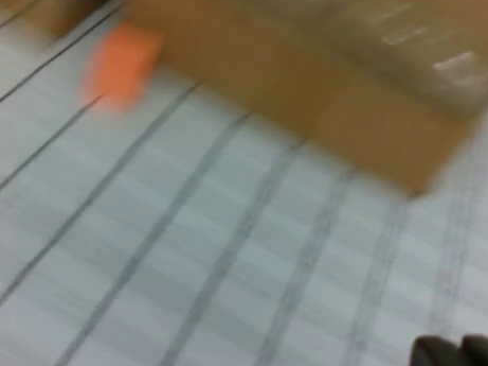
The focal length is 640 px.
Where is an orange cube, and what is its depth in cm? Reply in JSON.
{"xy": [122, 66], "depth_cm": 45.7}
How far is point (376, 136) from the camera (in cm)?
47.0
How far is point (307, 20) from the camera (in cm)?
42.2
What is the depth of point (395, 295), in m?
0.430
